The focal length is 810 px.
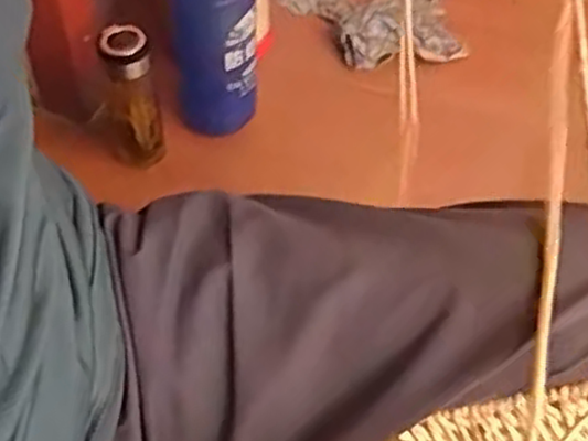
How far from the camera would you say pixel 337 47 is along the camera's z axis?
1.211 meters

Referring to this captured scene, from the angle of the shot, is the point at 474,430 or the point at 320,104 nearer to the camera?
the point at 474,430

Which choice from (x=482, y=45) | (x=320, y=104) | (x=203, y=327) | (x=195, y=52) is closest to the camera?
(x=203, y=327)

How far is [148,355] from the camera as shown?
410 mm

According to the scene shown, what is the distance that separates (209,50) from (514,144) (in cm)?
42.5

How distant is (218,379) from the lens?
411mm

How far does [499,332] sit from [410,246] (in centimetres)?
6.0

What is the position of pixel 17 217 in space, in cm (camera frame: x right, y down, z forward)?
(-11.6, -0.1, 33.3)

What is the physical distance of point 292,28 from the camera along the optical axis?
4.036ft

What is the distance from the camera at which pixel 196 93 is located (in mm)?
1063

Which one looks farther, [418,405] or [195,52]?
[195,52]

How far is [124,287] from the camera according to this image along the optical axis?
0.430 metres

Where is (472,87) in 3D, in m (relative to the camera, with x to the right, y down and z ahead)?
(0.267, -0.200, 1.261)

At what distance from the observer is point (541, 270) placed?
0.394m

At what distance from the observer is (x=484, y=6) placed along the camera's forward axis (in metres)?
1.351

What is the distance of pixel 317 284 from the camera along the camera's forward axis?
42.1 centimetres

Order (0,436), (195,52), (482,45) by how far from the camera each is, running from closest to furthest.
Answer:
(0,436) → (195,52) → (482,45)

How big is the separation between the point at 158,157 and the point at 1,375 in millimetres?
785

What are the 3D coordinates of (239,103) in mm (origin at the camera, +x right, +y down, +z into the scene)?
(-71, -153, 1060)

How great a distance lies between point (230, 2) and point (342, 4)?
345 millimetres

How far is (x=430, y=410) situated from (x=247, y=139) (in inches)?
28.31

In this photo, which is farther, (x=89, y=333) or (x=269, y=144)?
(x=269, y=144)

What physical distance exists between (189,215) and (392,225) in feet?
0.372
